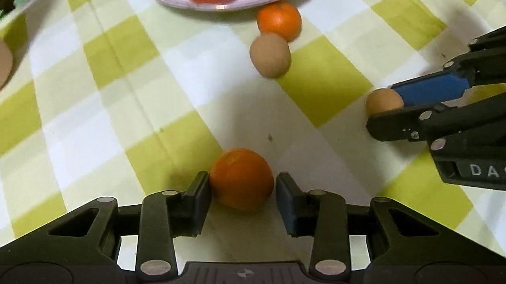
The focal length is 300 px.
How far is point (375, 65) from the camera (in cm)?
19.8
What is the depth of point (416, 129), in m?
0.129
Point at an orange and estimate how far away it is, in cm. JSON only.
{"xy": [242, 180], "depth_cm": 13.5}
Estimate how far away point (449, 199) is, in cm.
15.0
